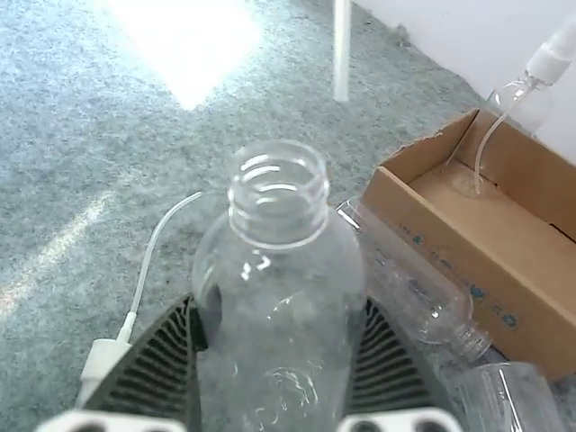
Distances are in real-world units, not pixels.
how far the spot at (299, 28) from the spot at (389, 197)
0.265 m

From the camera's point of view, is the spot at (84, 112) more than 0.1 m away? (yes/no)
Yes

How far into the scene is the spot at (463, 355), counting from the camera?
0.233 m

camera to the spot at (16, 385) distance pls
0.178 m

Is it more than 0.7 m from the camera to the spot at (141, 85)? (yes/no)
No

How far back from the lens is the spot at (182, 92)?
0.323 m

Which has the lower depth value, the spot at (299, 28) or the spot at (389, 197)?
The spot at (389, 197)

